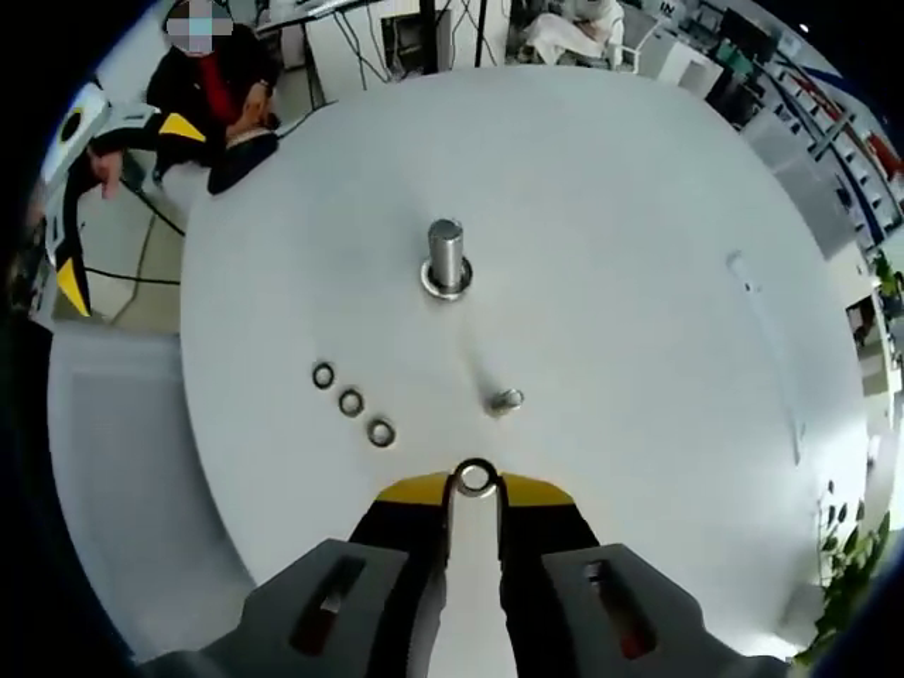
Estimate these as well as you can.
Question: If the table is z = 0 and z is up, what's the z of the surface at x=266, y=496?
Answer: About 0 mm.

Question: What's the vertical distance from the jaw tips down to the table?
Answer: About 64 mm.

